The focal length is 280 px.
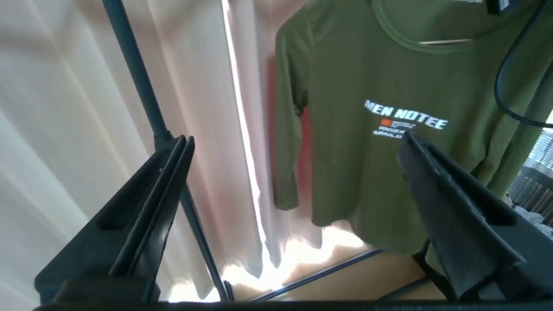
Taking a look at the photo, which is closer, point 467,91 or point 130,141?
point 467,91

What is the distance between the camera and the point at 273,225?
0.93m

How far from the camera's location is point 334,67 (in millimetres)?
513

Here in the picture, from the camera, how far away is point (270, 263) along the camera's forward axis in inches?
42.49

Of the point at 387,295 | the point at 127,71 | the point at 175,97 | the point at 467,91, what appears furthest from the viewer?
the point at 387,295

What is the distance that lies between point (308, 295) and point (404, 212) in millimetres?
613

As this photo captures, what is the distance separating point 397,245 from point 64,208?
75.6cm

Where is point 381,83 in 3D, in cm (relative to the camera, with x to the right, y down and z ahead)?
(17.9, -12.0, 46.6)

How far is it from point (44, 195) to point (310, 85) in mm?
601

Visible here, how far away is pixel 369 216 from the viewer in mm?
649

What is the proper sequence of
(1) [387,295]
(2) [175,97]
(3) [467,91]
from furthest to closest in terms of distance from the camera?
(1) [387,295] → (2) [175,97] → (3) [467,91]

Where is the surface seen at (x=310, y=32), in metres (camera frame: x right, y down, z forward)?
(0.068, -0.224, 0.511)

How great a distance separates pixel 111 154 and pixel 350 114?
0.51 metres

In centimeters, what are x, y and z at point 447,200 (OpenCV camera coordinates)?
(7.3, 1.9, 11.8)

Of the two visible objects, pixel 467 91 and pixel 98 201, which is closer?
pixel 467 91

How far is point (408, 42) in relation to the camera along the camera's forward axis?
41.3 centimetres

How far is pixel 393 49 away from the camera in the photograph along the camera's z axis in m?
0.43

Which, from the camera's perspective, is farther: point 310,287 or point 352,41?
point 310,287

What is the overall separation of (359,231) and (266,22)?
53.5cm

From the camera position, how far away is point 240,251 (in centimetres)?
100.5

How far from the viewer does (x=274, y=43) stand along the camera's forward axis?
590 millimetres

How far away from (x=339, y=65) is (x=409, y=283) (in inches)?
35.90

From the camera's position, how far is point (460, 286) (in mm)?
110
